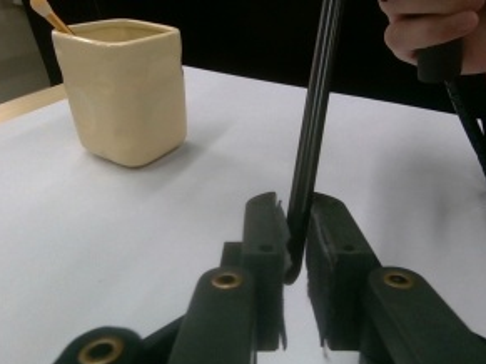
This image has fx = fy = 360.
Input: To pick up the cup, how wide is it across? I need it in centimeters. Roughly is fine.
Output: 10 cm wide.
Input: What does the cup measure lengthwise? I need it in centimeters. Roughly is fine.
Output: Probably 14 cm.
